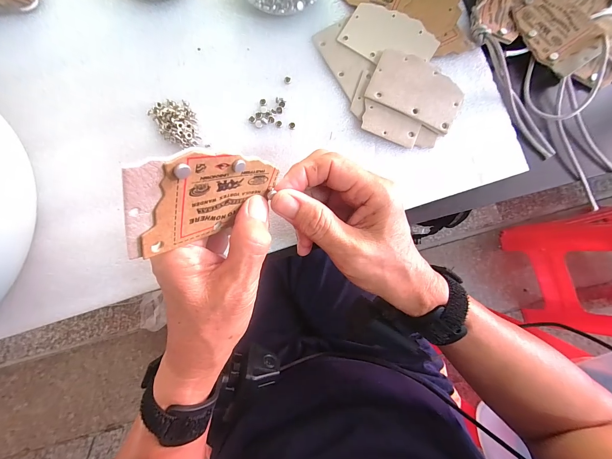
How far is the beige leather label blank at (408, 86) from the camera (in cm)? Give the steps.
Opposite edges: (374, 70), (459, 110)
Physical span ≈ 8.7 cm
Span in the image = √((459 − 374)² + (110 − 70)²) = 94 px
Focal length ≈ 270 px
Depth = focal length × physical span / span in the image = 270 × 8.7 / 94 = 25.0 cm
